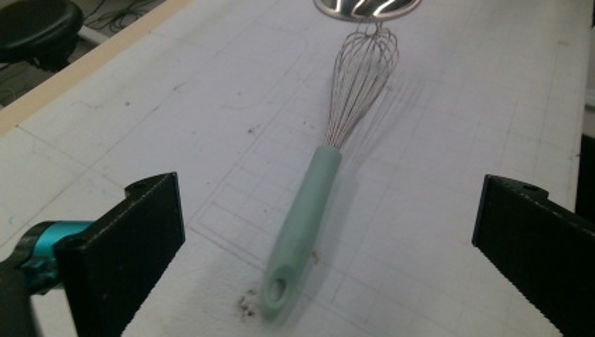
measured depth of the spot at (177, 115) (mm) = 317
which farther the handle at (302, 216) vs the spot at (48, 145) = spot at (48, 145)
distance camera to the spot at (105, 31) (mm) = 1709
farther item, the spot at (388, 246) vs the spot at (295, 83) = spot at (295, 83)
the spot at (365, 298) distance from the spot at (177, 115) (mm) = 250
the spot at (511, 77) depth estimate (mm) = 304
